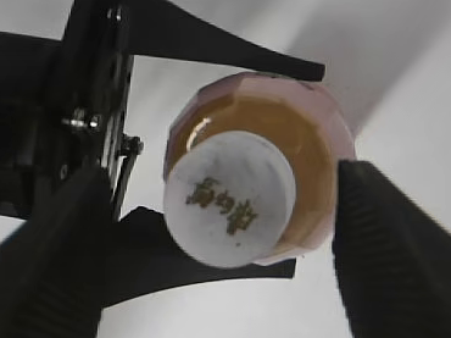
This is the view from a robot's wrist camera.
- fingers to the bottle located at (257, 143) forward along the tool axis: 0.9 in
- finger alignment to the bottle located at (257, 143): right: 0.3 in; up: 0.1 in
